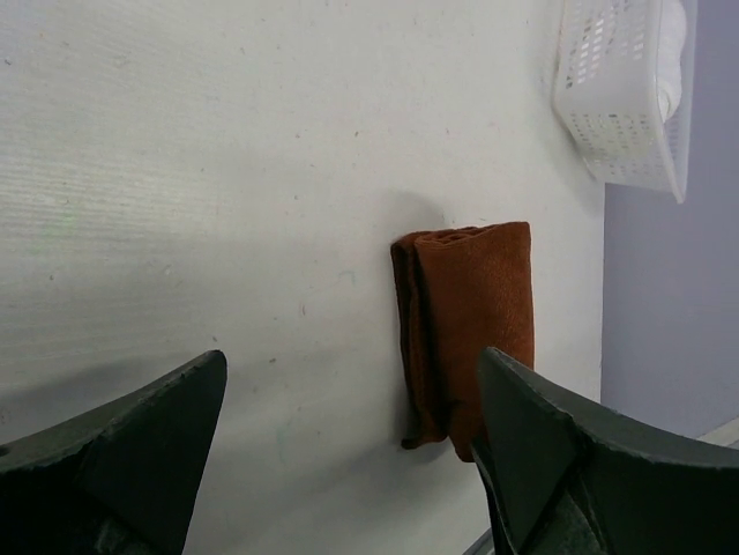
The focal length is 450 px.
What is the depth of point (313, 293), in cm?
23.4
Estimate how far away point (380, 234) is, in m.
0.274
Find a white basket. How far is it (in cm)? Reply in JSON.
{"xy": [606, 103], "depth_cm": 44.6}
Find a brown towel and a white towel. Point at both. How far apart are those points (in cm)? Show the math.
Brown towel: at (463, 280), depth: about 26.0 cm
White towel: at (673, 31), depth: about 53.4 cm
Difference in the image plane: about 42.8 cm
Depth difference = 53.4 - 26.0 = 27.4 cm
Straight-line distance = sqrt(difference in the image plane^2 + depth difference^2) = sqrt(42.8^2 + 27.4^2) = 50.8 cm
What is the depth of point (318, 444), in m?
0.239
